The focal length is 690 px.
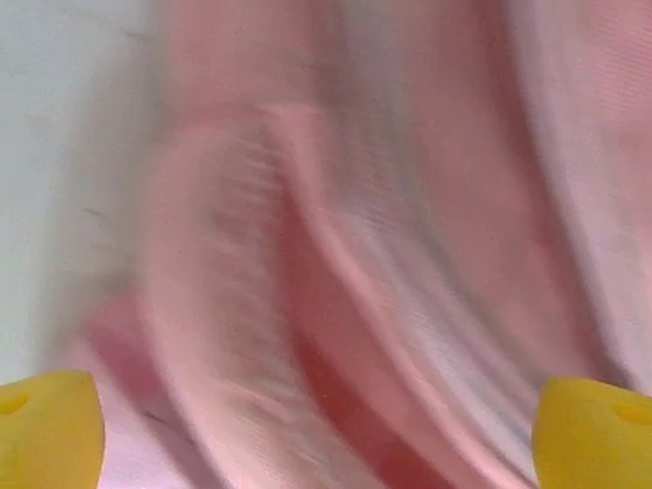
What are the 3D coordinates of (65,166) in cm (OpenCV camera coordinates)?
(-5.2, -1.6, 13.6)

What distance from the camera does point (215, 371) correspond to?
0.113 meters

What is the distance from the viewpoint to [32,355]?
138 millimetres

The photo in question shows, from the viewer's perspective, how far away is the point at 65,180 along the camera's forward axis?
136 millimetres

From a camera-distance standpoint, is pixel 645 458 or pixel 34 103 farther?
pixel 34 103

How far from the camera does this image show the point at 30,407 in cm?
7.9

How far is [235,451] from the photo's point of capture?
115mm

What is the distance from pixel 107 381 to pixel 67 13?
7.5 centimetres

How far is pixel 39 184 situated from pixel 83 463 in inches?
2.53

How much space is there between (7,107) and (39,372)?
2.11 inches

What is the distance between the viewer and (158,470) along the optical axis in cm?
14.3

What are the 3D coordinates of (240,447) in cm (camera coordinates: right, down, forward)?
(-1.4, 3.3, 11.5)

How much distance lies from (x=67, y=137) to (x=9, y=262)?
1.07 inches

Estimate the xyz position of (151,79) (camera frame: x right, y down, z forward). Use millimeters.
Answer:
(-37, -35, 142)

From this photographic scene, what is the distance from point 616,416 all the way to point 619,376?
7.2cm

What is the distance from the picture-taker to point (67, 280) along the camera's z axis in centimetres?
13.9

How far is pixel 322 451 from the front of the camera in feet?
0.384

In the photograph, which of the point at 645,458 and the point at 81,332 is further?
the point at 81,332

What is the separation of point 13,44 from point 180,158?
4.4cm

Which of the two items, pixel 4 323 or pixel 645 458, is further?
pixel 4 323

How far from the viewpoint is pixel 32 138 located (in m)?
0.132
